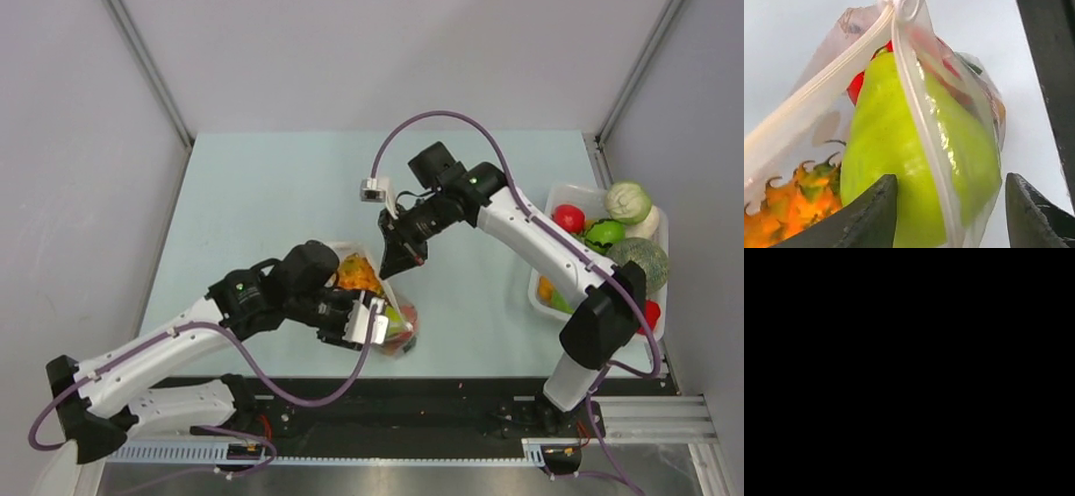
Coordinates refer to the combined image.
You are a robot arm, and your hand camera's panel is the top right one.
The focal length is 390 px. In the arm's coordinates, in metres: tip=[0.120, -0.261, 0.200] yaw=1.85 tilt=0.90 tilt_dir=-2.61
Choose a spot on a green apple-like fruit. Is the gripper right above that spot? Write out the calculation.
Green apple-like fruit: pixel (898, 150)
Spot straight below the gripper: (951, 183)
Gap right in the picture: about -0.020 m
Gap up in the picture: about 0.013 m
Picture right, in the arm's axes = (cos(yaw), sin(yaw)) = (cos(1.85), sin(1.85)) = (-0.276, 0.961)
Picture up, in the arm's axes = (-sin(yaw), cos(yaw)) = (-0.961, -0.276)
Move = gap right * picture right + gap up * picture up = -0.020 * (-0.276, 0.961) + 0.013 * (-0.961, -0.276) = (-0.007, -0.023) m
New position = tip + move = (0.120, -0.261) + (-0.007, -0.023) = (0.113, -0.284) m
Distance to move = sqrt((-0.007)^2 + (-0.023)^2) = 0.024 m
Lined up (within 0.02 m)? 0.024 >= 0.02, so no
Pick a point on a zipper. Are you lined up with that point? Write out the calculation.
Zipper: pixel (929, 137)
Spot straight below the gripper: (951, 183)
Gap right in the picture: about -0.007 m
Gap up in the picture: about 0.019 m
Picture right, in the arm's axes = (cos(yaw), sin(yaw)) = (cos(1.85), sin(1.85)) = (-0.276, 0.961)
Picture up, in the arm's axes = (-sin(yaw), cos(yaw)) = (-0.961, -0.276)
Move = gap right * picture right + gap up * picture up = -0.007 * (-0.276, 0.961) + 0.019 * (-0.961, -0.276) = (-0.016, -0.012) m
New position = tip + move = (0.120, -0.261) + (-0.016, -0.012) = (0.104, -0.273) m
Distance to move = sqrt((-0.016)^2 + (-0.012)^2) = 0.02000 m
Lined up (within 0.02 m)? 0.02000 >= 0.02, so no
